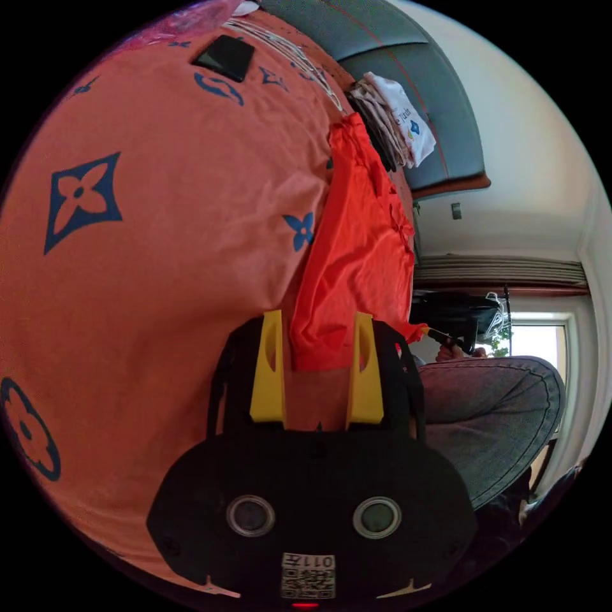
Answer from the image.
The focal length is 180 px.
nearer of point <210, 238> and point <288, 314>: point <210, 238>
lens-to-point <256, 248> distance (cm): 14
distance to point <371, 247> minus distance to point <163, 278> (cm): 21
true distance point <163, 278> to point <288, 314> (cm): 11
depth to point <196, 378> (cm): 10
